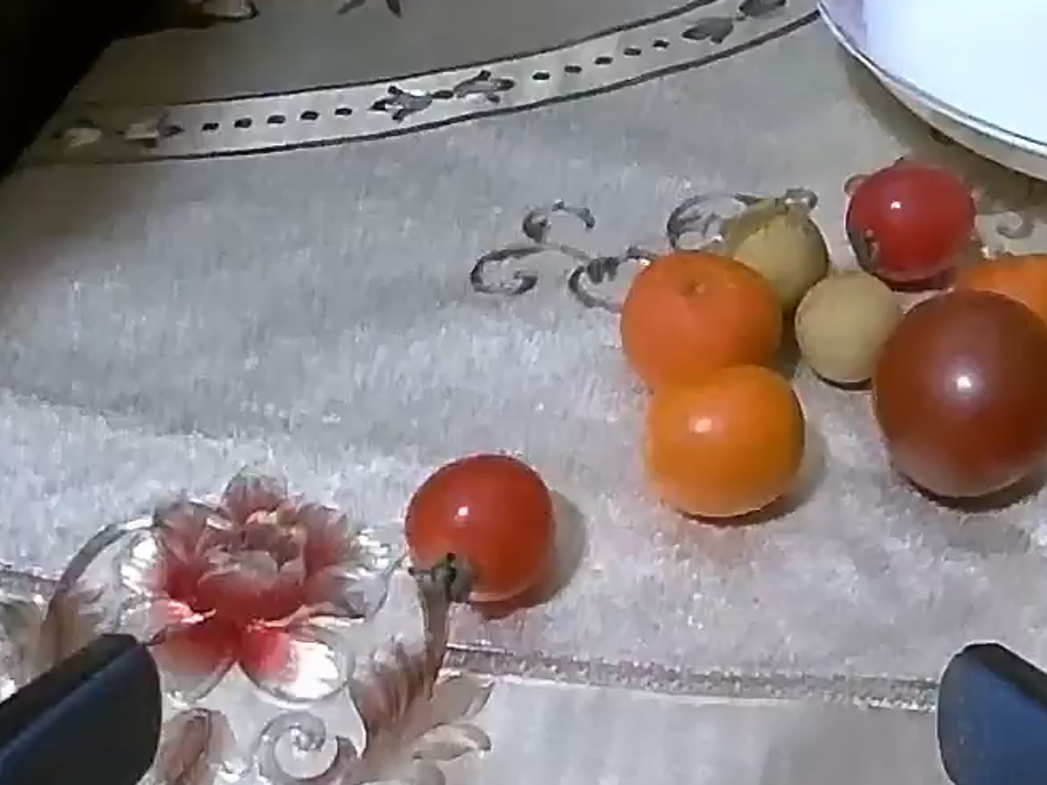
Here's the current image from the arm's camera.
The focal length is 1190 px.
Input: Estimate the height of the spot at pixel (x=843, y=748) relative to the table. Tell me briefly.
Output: It's 0 mm up.
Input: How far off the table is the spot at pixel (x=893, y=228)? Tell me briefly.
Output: Its height is 16 mm.
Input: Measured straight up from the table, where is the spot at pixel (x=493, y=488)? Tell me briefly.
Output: It's 22 mm up.
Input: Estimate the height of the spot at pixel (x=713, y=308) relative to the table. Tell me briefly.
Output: Its height is 23 mm.
